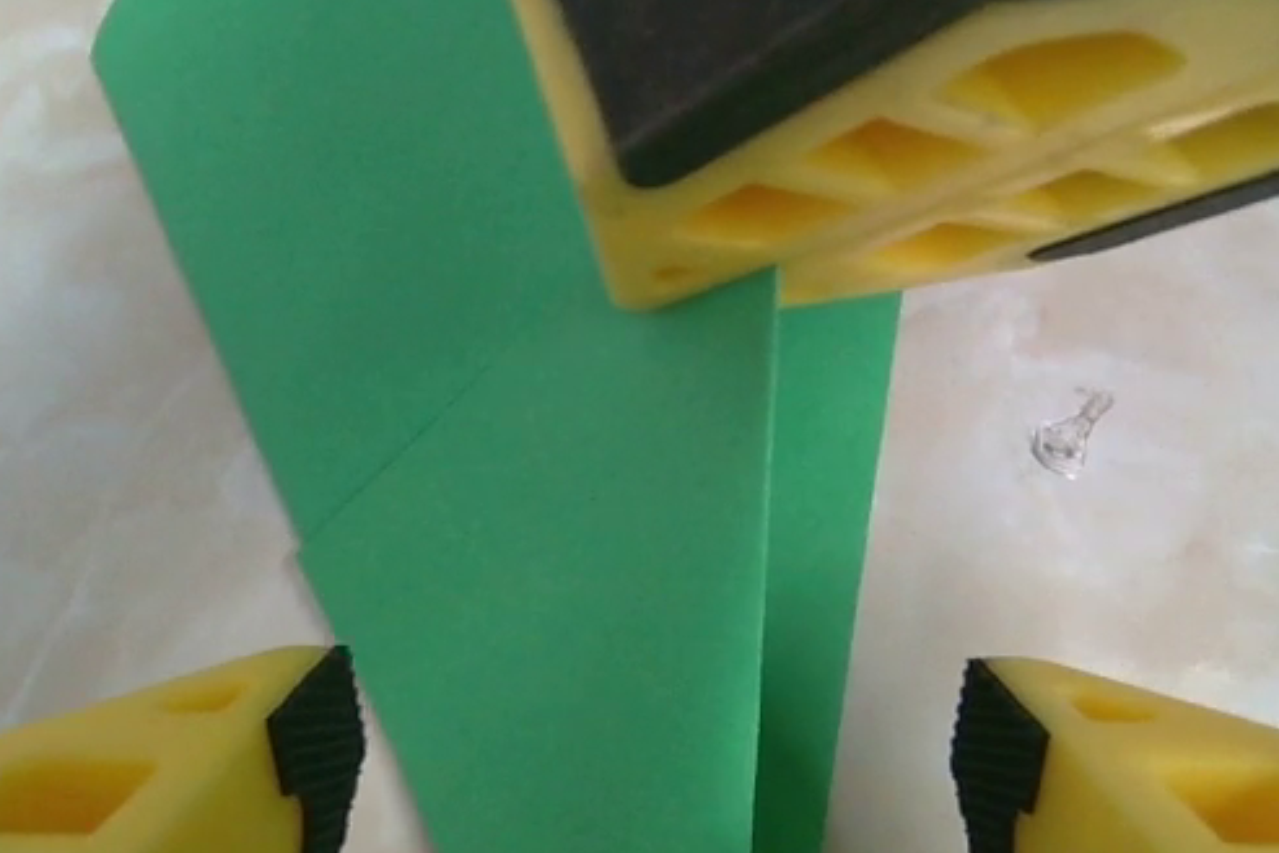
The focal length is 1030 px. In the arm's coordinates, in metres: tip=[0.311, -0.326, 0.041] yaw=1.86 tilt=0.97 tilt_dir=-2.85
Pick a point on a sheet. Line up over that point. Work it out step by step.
Sheet: pixel (561, 582)
Going straight down, the gripper lands at: (658, 712)
Gap right in the picture ≈ -0.011 m
Gap up in the picture ≈ 0.014 m
Picture right, in the arm's axes = (cos(yaw), sin(yaw)) = (cos(1.86), sin(1.86)) = (-0.285, 0.958)
Picture up, in the arm's axes = (-sin(yaw), cos(yaw)) = (-0.958, -0.285)
Move = gap right × picture right + gap up × picture up = -0.011 × (-0.285, 0.958) + 0.014 × (-0.958, -0.285) = (-0.010, -0.015) m
Goal = tip + move = (0.311, -0.326) + (-0.010, -0.015) = (0.301, -0.341) m
Length of the move = √((-0.010)² + (-0.015)²) = 0.018 m
Lined up already (within 0.02 m)? 0.018 < 0.02, so yes
